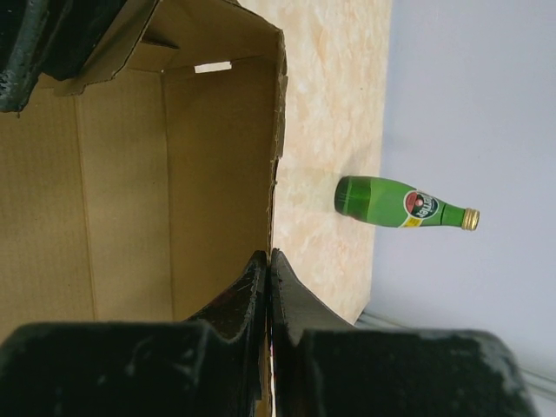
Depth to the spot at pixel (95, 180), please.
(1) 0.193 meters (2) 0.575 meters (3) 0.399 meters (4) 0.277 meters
(1) 0.193 meters
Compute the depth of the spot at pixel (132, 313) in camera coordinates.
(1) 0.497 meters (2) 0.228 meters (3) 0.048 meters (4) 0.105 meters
(2) 0.228 meters
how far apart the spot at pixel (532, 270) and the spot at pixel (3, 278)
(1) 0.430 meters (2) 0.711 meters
(2) 0.711 meters
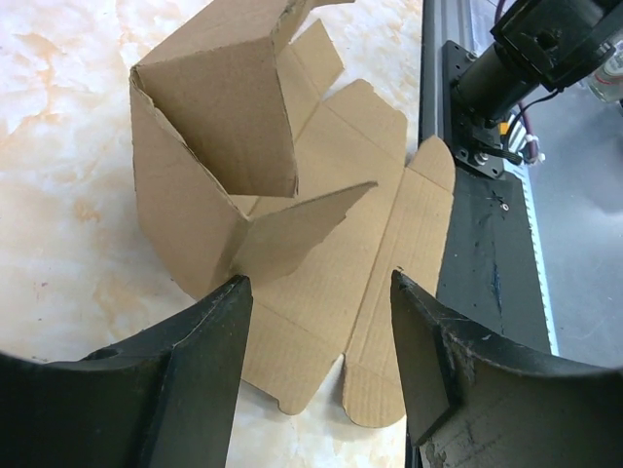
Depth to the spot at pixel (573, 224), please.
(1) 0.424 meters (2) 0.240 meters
(1) 0.424 meters
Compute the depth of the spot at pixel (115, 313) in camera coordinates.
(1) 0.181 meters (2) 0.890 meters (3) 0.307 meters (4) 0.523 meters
(1) 0.181 meters
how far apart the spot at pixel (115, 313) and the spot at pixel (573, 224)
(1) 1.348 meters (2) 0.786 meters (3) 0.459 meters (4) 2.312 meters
(3) 0.459 meters
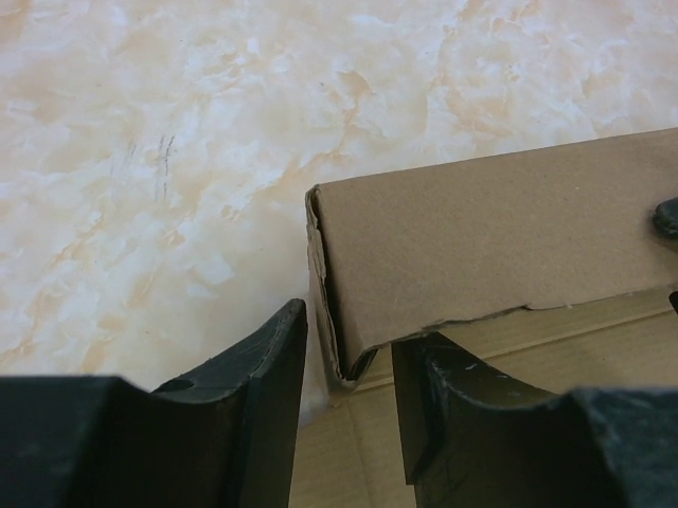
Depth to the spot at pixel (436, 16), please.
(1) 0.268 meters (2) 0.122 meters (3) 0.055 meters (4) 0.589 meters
(1) 0.268 meters
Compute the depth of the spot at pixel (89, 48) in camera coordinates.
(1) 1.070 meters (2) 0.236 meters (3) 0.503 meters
(2) 0.236 meters
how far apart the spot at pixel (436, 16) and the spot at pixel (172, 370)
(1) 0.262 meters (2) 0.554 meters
(1) 0.262 meters
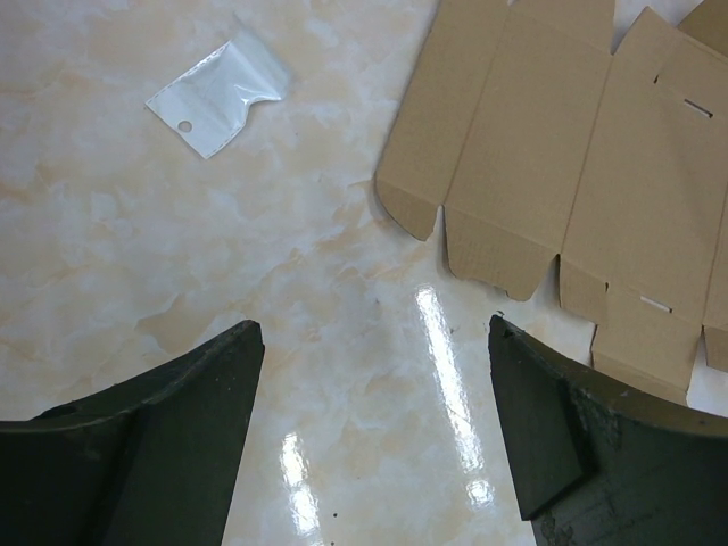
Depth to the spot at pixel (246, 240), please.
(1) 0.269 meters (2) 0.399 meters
(1) 0.269 meters
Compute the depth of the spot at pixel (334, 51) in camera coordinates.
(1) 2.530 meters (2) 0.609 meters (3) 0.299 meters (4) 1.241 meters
(3) 0.299 meters
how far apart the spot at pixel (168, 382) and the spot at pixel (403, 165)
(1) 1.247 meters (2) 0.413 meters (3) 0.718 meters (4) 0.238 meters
(4) 0.238 meters
